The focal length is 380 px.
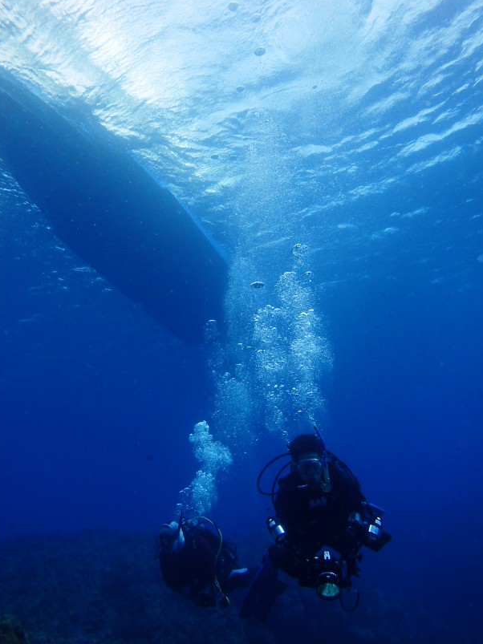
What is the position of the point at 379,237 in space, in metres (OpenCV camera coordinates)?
(7.57, -4.60, 20.97)

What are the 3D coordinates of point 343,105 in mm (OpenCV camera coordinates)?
(3055, -6463, 11451)

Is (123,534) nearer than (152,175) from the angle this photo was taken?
No

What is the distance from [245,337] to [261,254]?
855 cm

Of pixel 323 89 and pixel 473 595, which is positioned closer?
pixel 323 89

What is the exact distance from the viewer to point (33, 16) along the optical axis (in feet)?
24.0

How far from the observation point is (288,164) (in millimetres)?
13405

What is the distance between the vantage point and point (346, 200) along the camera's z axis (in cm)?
1679

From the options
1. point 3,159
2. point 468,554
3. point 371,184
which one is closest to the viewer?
point 3,159

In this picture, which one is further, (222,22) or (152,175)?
(152,175)

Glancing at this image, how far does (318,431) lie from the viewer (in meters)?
5.24

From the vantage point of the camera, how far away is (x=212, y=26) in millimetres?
8093

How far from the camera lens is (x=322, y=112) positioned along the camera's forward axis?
11514mm

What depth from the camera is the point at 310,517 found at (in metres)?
4.76

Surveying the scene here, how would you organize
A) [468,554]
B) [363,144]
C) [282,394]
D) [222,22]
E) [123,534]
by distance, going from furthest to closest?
[282,394] > [468,554] > [123,534] > [363,144] > [222,22]

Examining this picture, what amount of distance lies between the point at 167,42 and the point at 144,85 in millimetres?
1342

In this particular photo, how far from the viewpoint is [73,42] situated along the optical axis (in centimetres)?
795

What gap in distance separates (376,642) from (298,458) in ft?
41.5

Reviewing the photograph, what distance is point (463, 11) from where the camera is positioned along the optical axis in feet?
29.9

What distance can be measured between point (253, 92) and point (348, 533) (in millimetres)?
10212

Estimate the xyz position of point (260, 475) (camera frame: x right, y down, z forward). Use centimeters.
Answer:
(25, 206, 515)

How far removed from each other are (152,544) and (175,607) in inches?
306

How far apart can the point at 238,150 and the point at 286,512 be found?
35.0ft
